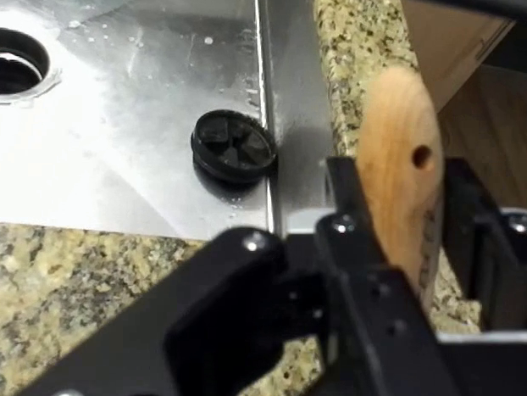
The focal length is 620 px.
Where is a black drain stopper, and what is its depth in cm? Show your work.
Location: (235, 152)
Endpoints: (193, 134), (275, 162)
Size in pixels = sqrt((275 - 193)**2 + (162 - 134)**2) = 87 px
Physical size ~ 8.5 cm
Depth = focal length * physical size / size in pixels = 620 * 8.5 / 87 = 60.6 cm
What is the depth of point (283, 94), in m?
0.644
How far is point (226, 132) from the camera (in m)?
0.613
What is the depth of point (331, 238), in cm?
12.5
